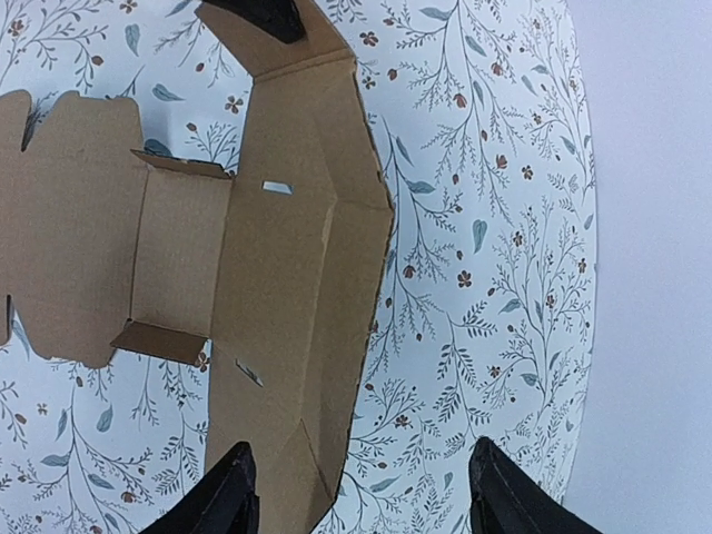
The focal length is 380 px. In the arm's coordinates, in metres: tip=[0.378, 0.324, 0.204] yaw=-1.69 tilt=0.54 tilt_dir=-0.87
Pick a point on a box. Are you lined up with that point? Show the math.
Box: pixel (266, 244)
Where the gripper would land: (296, 376)
Gap right in the image ≈ -0.005 m
Gap up in the image ≈ 0.061 m
Image right, in the arm's axes = (cos(yaw), sin(yaw)) = (cos(-1.69), sin(-1.69)) = (-0.119, -0.993)
Image up, in the arm's axes = (-sin(yaw), cos(yaw)) = (0.993, -0.119)
Move = gap right * image right + gap up * image up = -0.005 * (-0.119, -0.993) + 0.061 * (0.993, -0.119) = (0.061, -0.002) m
Target = tip + move = (0.378, 0.324) + (0.061, -0.002) = (0.439, 0.322) m
Length of the move = sqrt(0.061^2 + (-0.002)^2) = 0.061 m
Lined up (within 0.02 m)? 0.061 >= 0.02, so no
